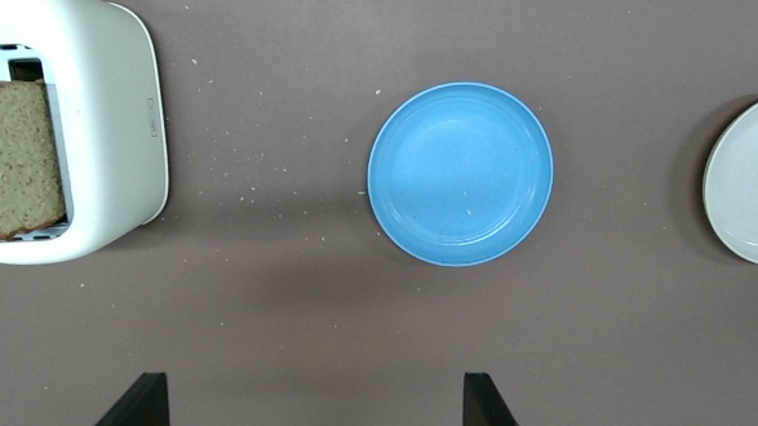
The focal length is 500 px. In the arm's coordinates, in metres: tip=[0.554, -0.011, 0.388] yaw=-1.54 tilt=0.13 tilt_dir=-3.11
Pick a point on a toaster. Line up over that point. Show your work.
Toaster: at (4, 27)
Where the gripper would land: (339, 171)
Gap right in the image ≈ -0.239 m
Gap up in the image ≈ 0.141 m
Image right, in the arm's axes = (cos(yaw), sin(yaw)) = (cos(-1.54), sin(-1.54)) = (0.031, -1.000)
Image up, in the arm's axes = (-sin(yaw), cos(yaw)) = (1.000, 0.031)
Move = gap right · image right + gap up · image up = -0.239 · (0.031, -1.000) + 0.141 · (1.000, 0.031) = (0.134, 0.243) m
New position = tip + move = (0.554, -0.011) + (0.134, 0.243) = (0.688, 0.232) m
Length of the move = √(0.134² + 0.243²) = 0.277 m
Already lined up (within 0.02 m)? 0.277 ≥ 0.02, so no
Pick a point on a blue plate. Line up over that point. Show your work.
Blue plate: at (461, 168)
Where the gripper would land: (339, 171)
Gap right in the image ≈ 0.133 m
Gap up in the image ≈ 0.002 m
Image right, in the arm's axes = (cos(yaw), sin(yaw)) = (cos(-1.54), sin(-1.54)) = (0.031, -1.000)
Image up, in the arm's axes = (-sin(yaw), cos(yaw)) = (1.000, 0.031)
Move = gap right · image right + gap up · image up = 0.133 · (0.031, -1.000) + 0.002 · (1.000, 0.031) = (0.006, -0.133) m
New position = tip + move = (0.554, -0.011) + (0.006, -0.133) = (0.560, -0.144) m
Length of the move = √(0.006² + (-0.133)²) = 0.133 m
Already lined up (within 0.02 m)? 0.133 ≥ 0.02, so no
